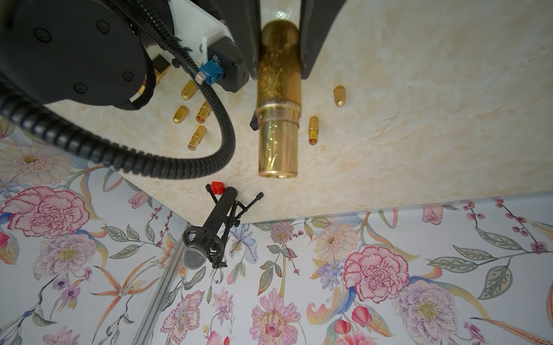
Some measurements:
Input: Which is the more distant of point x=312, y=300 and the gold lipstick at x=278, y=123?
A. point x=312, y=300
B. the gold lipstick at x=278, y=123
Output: A. point x=312, y=300
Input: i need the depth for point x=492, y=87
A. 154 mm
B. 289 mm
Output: B. 289 mm
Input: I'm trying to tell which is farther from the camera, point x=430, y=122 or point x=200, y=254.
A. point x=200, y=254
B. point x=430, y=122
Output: A. point x=200, y=254
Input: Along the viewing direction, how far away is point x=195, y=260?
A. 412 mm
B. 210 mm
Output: A. 412 mm
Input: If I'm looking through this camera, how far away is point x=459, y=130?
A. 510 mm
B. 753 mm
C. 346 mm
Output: C. 346 mm
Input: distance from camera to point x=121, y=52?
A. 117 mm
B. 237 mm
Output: A. 117 mm
